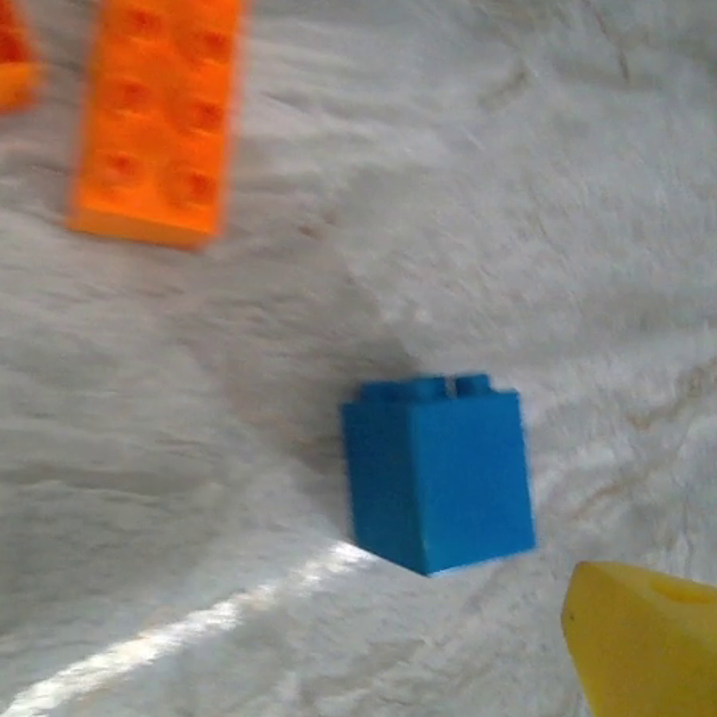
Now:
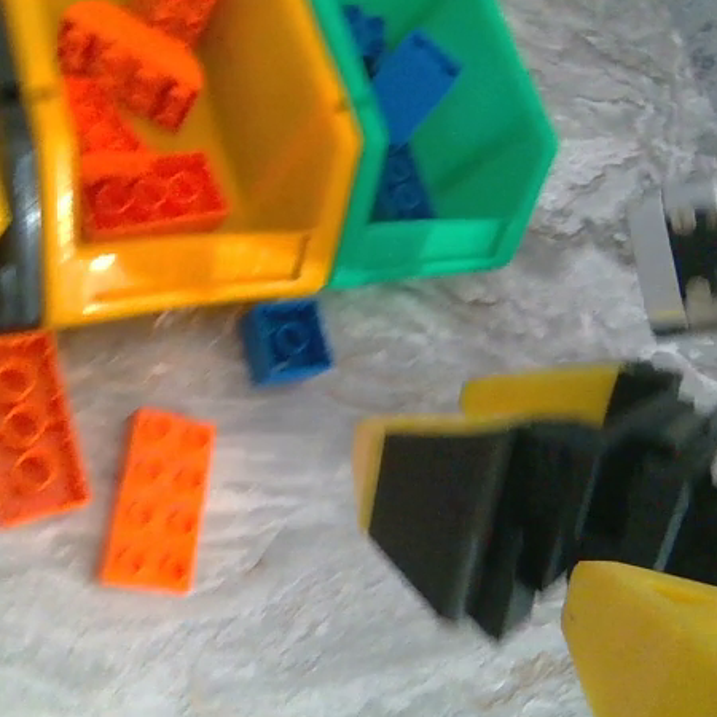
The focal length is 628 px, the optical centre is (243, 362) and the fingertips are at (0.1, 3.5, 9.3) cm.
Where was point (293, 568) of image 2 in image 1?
[378, 229]
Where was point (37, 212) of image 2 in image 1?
out of view
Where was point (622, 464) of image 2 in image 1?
out of view
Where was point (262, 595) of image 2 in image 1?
[332, 263]
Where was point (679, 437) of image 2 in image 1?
out of view
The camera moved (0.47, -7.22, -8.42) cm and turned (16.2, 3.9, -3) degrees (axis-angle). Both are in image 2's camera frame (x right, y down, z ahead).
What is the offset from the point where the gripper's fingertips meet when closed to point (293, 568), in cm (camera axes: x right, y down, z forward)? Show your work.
In image 1: (378, 229)
Lens distortion: small
Corrected for the turn = (378, 229) rotated by (-16.2, -3.9, 3) degrees = (334, 415)
Shift in y = 415 - 568 = -153 px
Pixels from centre = 415 - 362 = 53 px
Depth = (focal length × move down - pixels from centre × move ahead) / shift = (628 × (-7.22) - 53 × (-8.42)) / (-153) = (-4534.16 - (-446.26)) / (-153) = -4087.9 / (-153) = 26.7 cm
Right of the camera = (x - centre x) × depth / focal length = (293 - 243) × 26.7 / 628 = 2.1 cm
Down from the camera = (y - centre y) × depth / focal length = (568 - 362) × 26.7 / 628 = 8.8 cm
From the fingertips = (right, down, depth) - fingertips = (2.1, 8.8, 26.7) - (0.1, 3.5, 9.3) = (2.0, 5.3, 17.4) cm
Between the fingers? no
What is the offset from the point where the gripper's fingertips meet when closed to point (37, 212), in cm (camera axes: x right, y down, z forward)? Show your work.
In image 1: out of view, so can't triangulate
Depth ≈ 19.3 cm
Right of the camera = (x - centre x) × depth / focal length = (37 - 243) × 19.3 / 628 = -6.3 cm
Down from the camera = (y - centre y) × depth / focal length = (212 - 362) × 19.3 / 628 = -4.6 cm
From the fingertips = (right, down, depth) - fingertips = (-6.3, -4.6, 19.3) - (0.1, 3.5, 9.3) = (-6.4, -8.1, 10.0) cm
Between the fingers? no
